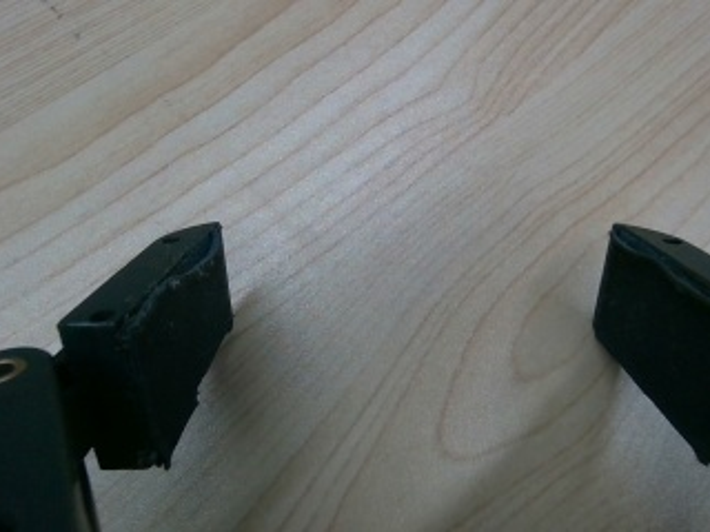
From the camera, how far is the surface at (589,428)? Roughly 3.6 in from the viewpoint.
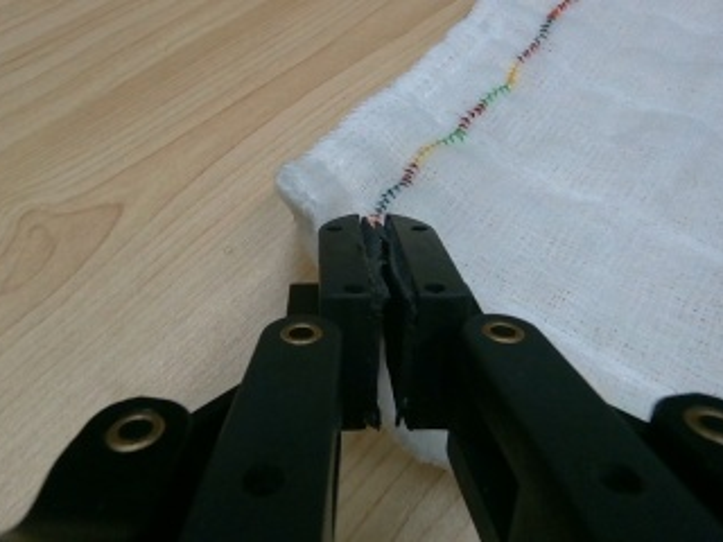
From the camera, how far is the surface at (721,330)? Roughly 4.8 in from the viewpoint.
